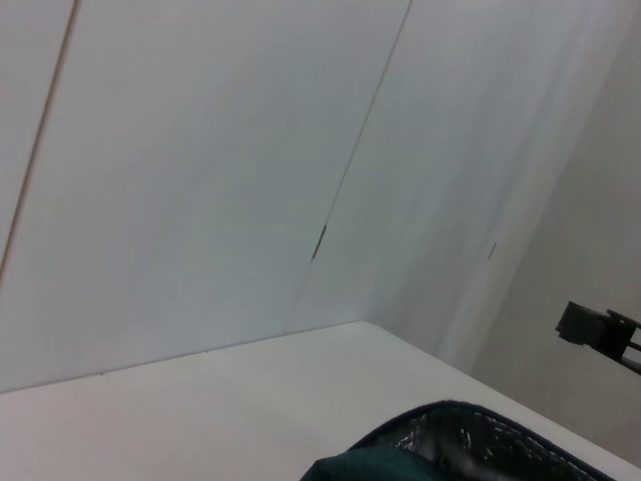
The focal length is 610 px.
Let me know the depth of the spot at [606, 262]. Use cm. 158.4 centimeters
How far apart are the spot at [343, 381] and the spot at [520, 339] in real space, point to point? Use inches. 44.6 inches
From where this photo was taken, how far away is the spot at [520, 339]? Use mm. 1687 millimeters
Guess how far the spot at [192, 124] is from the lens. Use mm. 464 millimeters
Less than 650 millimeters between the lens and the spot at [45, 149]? Yes
